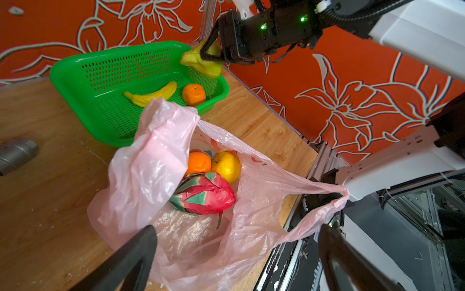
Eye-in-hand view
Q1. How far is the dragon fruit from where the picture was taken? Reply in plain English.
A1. Maybe 340 mm.

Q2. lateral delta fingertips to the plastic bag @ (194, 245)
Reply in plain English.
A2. Roughly 87 mm to the left.

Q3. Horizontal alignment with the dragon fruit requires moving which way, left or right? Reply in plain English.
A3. Left, that's it.

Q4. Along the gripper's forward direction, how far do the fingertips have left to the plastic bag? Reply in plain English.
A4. Approximately 156 mm.

